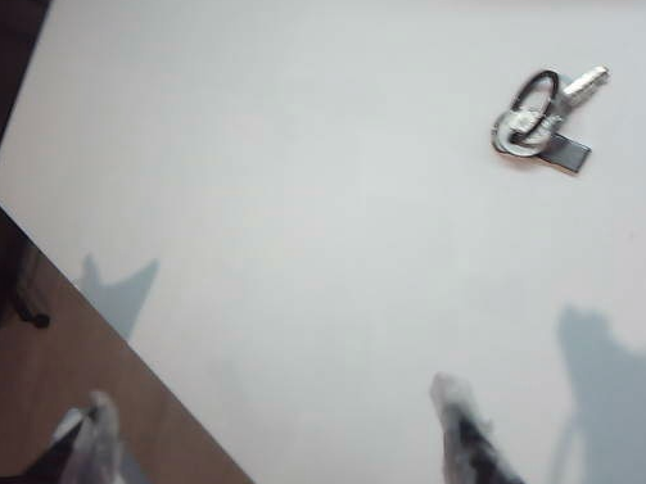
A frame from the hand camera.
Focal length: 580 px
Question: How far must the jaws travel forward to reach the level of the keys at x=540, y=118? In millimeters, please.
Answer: Roughly 184 mm ahead of the tips.

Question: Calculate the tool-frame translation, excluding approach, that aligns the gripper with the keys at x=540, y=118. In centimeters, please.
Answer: Move the gripper 10.0 cm to the right and 3.3 cm down.

